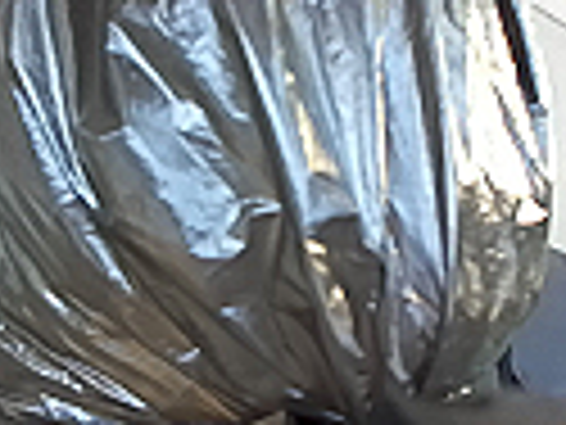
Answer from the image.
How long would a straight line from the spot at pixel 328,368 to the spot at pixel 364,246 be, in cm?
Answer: 4.2cm
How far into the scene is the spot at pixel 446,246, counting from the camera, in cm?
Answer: 13.6cm
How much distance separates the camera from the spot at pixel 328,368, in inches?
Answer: 5.3in
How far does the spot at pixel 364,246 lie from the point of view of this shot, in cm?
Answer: 12.6cm
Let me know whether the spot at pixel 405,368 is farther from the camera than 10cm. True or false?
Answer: true
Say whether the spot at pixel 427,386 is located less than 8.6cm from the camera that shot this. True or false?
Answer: false
